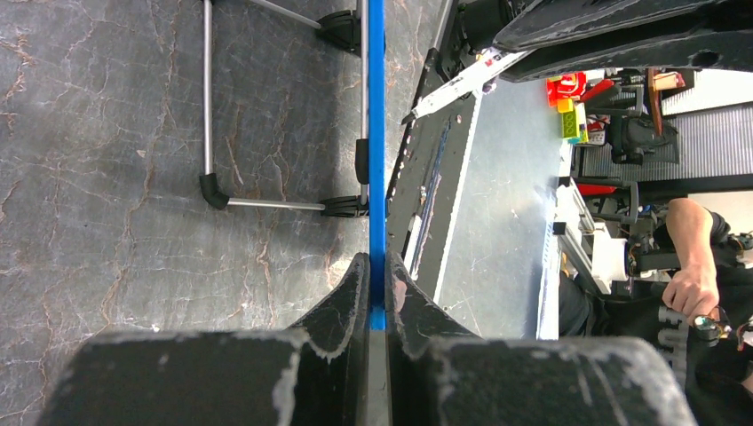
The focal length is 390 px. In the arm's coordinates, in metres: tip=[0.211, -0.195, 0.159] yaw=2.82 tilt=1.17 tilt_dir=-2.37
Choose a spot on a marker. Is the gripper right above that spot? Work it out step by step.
Marker: pixel (495, 61)
Where the gripper would land: (207, 256)
Error right in the image ≈ 0.048 m
Error up in the image ≈ 0.089 m
Image right, in the arm's axes = (cos(yaw), sin(yaw)) = (cos(2.82), sin(2.82)) = (-0.949, 0.316)
Image up, in the arm's axes = (-sin(yaw), cos(yaw)) = (-0.316, -0.949)
Move = error right × image right + error up × image up = 0.048 × (-0.949, 0.316) + 0.089 × (-0.316, -0.949) = (-0.074, -0.069) m
New position = tip + move = (0.211, -0.195) + (-0.074, -0.069) = (0.137, -0.264) m
Distance to move = √((-0.074)² + (-0.069)²) = 0.101 m
Lined up (within 0.02 m)? 0.101 ≥ 0.02, so no
